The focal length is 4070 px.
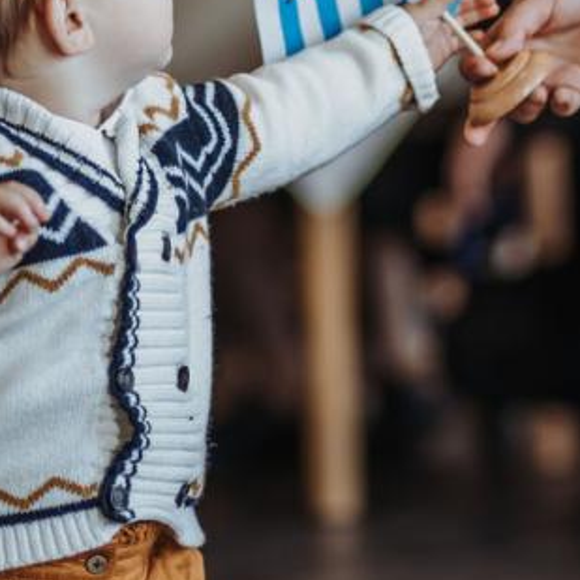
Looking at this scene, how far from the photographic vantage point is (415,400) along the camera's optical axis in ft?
21.5

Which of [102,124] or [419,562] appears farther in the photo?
[419,562]

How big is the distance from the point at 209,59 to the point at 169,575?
3.15m

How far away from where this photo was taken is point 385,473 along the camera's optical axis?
6.10m

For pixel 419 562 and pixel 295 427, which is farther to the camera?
pixel 295 427

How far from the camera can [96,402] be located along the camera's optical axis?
7.85 feet

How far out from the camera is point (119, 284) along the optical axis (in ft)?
7.85

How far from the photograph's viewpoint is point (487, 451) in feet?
20.9

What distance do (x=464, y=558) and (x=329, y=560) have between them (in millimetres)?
168

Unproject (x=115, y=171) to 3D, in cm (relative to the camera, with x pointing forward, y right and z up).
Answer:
(242, -10, 7)

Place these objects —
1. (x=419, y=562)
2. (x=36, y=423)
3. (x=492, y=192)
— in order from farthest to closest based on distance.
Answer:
(x=492, y=192) → (x=419, y=562) → (x=36, y=423)

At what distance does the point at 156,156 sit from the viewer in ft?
8.11

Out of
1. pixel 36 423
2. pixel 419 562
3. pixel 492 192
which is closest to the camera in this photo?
pixel 36 423

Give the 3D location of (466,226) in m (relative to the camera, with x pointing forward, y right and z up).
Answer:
(6.48, 0.28, 0.10)

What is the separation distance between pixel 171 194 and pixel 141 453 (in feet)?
0.53

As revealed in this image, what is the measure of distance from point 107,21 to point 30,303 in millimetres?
175

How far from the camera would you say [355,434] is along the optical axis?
18.6 ft

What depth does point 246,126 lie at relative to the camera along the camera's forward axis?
2544mm

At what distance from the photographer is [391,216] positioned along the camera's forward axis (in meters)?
6.47

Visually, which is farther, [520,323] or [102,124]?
[520,323]

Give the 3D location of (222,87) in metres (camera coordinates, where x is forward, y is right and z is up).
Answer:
(2.57, -0.04, 0.13)

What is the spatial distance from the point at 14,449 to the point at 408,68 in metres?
0.41

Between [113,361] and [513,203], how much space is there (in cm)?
429
